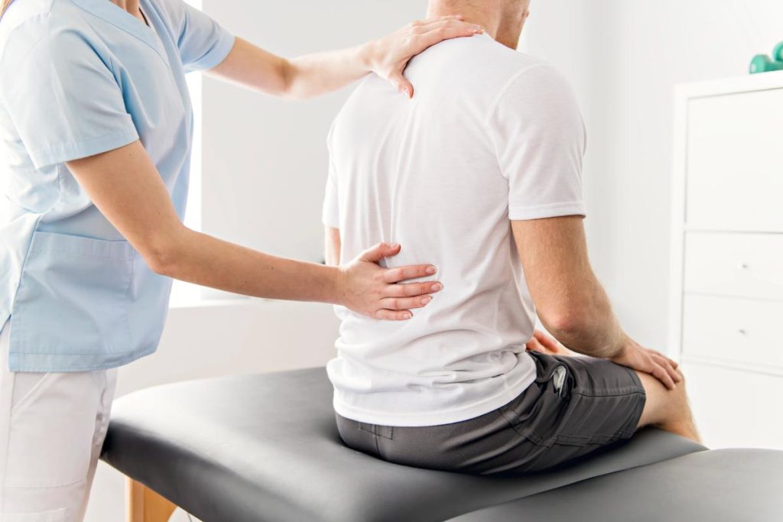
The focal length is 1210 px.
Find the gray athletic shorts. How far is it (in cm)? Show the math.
Location: (521, 423)
Edges: (350, 446), (644, 397)
Span in pixels = √((644 − 350)² + (446 − 397)²) = 298 px
Actual span ≈ 47.3 cm
Distance from the camera = focal length × actual span / span in pixels = 1210 × 47.3 / 298 = 192.1 cm
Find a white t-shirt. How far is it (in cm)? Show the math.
Location: (449, 223)
Edges: (414, 423), (483, 35)
Span in pixels = √((483 − 414)² + (423 − 35)²) = 394 px
Actual span ≈ 61.2 cm
Distance from the camera = focal length × actual span / span in pixels = 1210 × 61.2 / 394 = 187.9 cm
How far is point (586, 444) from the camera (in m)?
1.98
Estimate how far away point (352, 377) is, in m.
1.98
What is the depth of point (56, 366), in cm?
185.1
